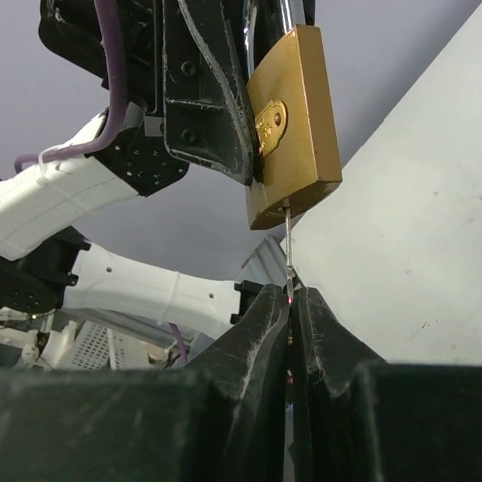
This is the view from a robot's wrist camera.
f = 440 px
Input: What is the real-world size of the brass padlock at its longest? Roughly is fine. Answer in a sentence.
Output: The span of the brass padlock along its longest direction is 57 mm.
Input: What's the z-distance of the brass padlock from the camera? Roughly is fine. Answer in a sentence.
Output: The photo places the brass padlock at a depth of 132 mm.
